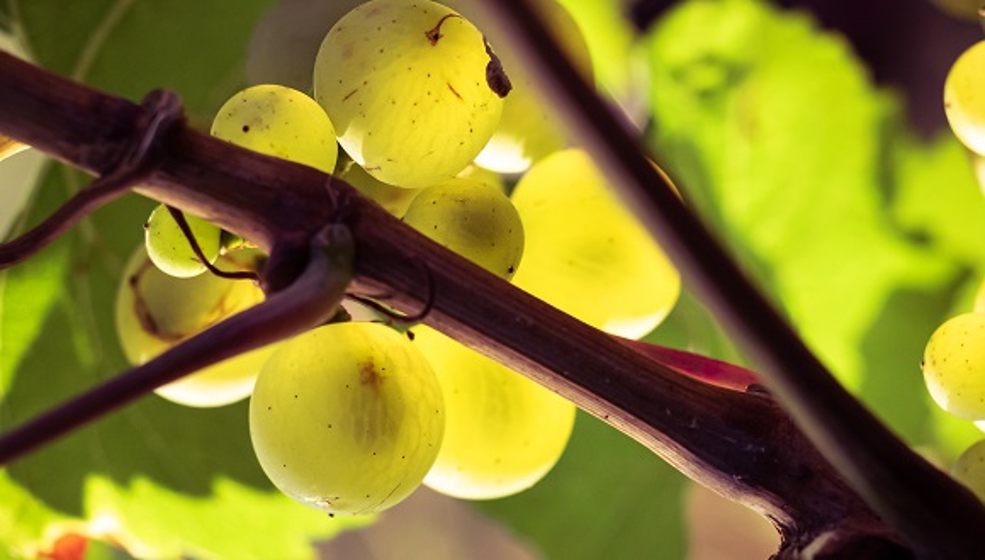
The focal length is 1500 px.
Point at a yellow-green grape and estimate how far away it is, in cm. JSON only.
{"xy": [347, 418], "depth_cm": 12.1}
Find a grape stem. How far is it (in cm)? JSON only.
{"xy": [202, 255], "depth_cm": 11.7}
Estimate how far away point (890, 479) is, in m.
0.097
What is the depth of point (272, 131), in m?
0.122
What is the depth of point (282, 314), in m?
0.097
